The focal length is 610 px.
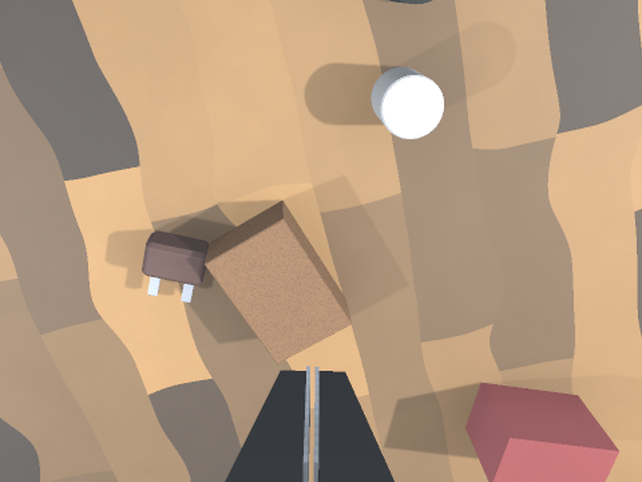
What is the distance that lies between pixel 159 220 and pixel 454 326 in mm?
218

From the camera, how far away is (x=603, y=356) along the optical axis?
45.9 centimetres

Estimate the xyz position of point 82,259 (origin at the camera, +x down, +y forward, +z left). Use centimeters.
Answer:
(1.2, 40.1, 15.9)

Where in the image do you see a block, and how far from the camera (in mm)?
(538, 437), 412 mm

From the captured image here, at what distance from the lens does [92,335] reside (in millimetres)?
423

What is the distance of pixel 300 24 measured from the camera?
35.5 centimetres

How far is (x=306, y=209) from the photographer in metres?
0.399

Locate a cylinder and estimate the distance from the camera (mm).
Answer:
(407, 102), 339 mm

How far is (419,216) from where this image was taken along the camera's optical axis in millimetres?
406

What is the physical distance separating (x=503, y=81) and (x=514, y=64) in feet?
0.036

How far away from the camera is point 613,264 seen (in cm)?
43.0

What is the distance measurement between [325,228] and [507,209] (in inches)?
4.76

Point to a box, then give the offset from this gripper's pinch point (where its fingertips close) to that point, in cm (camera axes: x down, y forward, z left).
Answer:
(278, 283), offset (0.2, 27.8, 2.5)

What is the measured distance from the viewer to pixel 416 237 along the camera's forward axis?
0.412m

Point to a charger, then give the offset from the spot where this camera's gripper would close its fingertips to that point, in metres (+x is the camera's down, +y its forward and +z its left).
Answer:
(174,261), offset (-0.012, 0.279, 0.090)

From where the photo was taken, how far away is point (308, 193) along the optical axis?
39.5cm

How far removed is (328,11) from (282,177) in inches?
4.05

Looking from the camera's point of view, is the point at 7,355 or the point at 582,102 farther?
the point at 7,355

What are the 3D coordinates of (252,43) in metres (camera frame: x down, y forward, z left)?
(-0.116, 0.357, 0.040)
